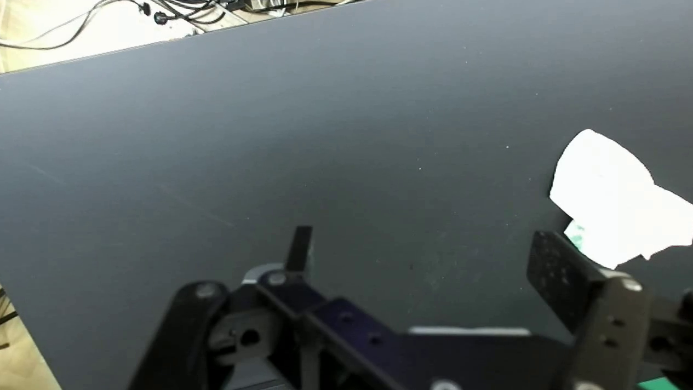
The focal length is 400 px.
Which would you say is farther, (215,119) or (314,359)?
(215,119)

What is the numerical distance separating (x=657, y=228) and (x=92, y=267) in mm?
806

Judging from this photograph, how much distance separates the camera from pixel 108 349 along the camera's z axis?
0.586 m

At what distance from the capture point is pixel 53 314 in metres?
0.559

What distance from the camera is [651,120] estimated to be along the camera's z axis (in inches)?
21.56

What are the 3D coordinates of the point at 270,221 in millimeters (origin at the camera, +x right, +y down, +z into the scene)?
(-103, 36, 545)

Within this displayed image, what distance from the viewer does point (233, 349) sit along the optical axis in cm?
11.3

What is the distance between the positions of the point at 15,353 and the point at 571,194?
204.5 cm

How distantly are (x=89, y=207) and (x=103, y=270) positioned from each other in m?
0.092

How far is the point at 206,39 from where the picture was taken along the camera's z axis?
471 millimetres

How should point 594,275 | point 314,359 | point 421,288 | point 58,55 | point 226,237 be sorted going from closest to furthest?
1. point 314,359
2. point 594,275
3. point 226,237
4. point 421,288
5. point 58,55

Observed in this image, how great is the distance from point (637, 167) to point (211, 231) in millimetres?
593

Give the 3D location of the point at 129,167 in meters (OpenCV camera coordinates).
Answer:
(-0.271, -0.034, 0.503)

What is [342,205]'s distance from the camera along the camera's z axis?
547mm

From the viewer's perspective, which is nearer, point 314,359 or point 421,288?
point 314,359

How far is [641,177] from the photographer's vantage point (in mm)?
563

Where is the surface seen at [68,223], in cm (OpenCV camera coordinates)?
(-35.7, 3.6, 51.8)

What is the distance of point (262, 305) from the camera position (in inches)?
4.34

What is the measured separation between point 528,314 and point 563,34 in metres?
0.414

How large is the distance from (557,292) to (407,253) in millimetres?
446

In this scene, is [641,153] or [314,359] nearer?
[314,359]

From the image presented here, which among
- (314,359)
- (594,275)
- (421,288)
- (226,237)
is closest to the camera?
(314,359)

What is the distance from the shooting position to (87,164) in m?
0.497
